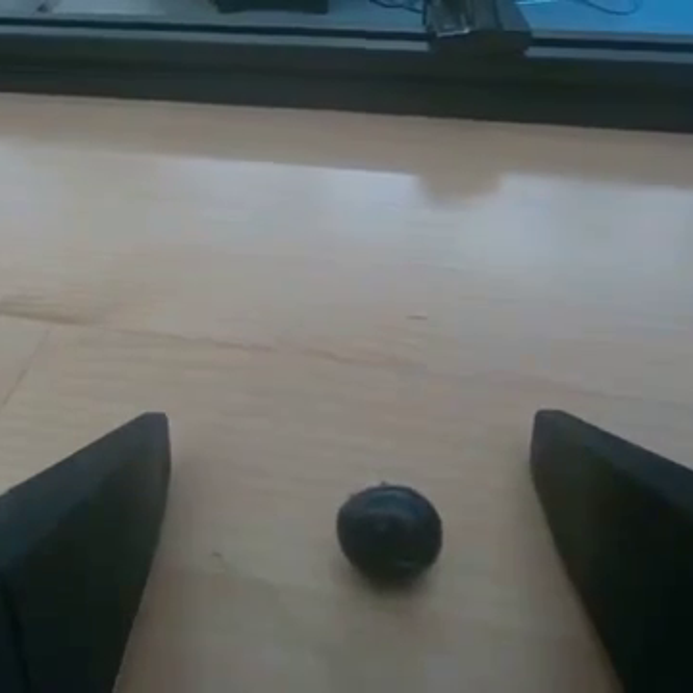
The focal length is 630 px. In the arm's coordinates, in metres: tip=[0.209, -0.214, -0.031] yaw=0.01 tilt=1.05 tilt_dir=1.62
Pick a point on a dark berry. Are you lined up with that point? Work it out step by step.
Dark berry: pixel (389, 530)
Where the gripper would land if lowered straight down: (363, 459)
Offset right in the picture: about 0.003 m
Offset up in the picture: about -0.018 m
Picture right, in the arm's axes = (cos(yaw), sin(yaw)) = (cos(0.01), sin(0.01)) = (1.000, 0.010)
Picture up, in the arm's axes = (-sin(yaw), cos(yaw)) = (-0.010, 1.000)
Move = offset right * picture right + offset up * picture up = 0.003 * (1.000, 0.010) + (-0.018) * (-0.010, 1.000) = (0.003, -0.018) m
Target = tip + move = (0.209, -0.214) + (0.003, -0.018) = (0.212, -0.232) m
Length of the move = sqrt(0.003^2 + (-0.018)^2) = 0.018 m
Lined up (within 0.02 m)? 0.018 < 0.02, so yes
